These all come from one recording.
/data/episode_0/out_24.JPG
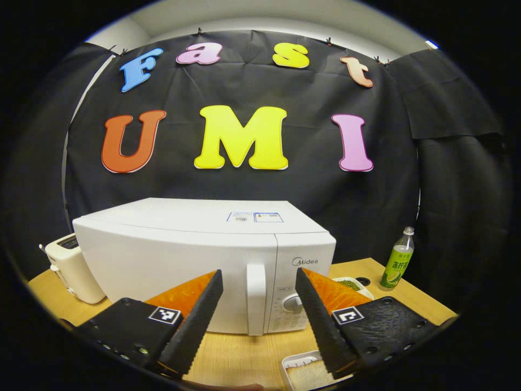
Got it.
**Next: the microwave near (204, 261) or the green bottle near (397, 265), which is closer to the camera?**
microwave

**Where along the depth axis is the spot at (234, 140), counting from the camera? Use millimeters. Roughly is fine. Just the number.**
580

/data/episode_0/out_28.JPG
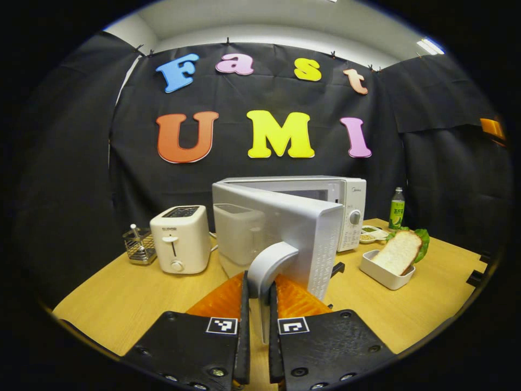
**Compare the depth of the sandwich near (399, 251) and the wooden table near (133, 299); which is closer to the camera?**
wooden table

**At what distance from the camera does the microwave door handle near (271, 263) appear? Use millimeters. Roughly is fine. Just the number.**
117

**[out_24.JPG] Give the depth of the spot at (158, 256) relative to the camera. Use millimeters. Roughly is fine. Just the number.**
166

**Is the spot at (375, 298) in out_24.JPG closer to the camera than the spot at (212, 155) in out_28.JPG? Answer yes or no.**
yes

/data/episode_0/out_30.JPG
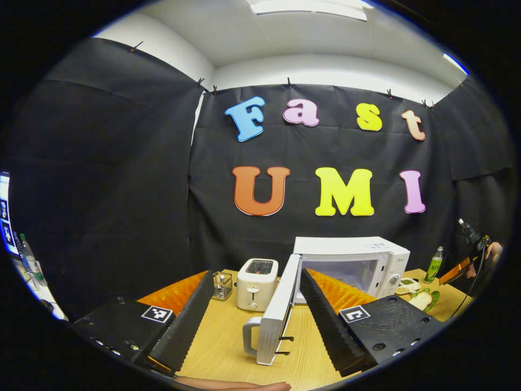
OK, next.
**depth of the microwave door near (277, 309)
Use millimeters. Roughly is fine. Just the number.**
200

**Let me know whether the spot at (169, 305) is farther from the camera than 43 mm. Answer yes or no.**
yes

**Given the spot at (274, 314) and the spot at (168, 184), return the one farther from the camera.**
spot at (168, 184)

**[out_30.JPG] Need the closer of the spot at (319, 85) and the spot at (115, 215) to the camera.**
spot at (115, 215)

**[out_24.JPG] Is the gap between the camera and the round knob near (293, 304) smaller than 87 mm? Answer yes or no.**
no

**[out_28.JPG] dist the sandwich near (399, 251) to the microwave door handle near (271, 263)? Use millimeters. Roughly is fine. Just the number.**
359

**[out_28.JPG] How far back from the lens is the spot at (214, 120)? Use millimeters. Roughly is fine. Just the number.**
747

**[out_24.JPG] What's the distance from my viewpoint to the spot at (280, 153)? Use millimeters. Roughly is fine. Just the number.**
597

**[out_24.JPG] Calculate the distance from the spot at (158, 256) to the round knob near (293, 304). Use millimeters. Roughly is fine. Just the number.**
194

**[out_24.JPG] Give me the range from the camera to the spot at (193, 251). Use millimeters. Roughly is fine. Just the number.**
166

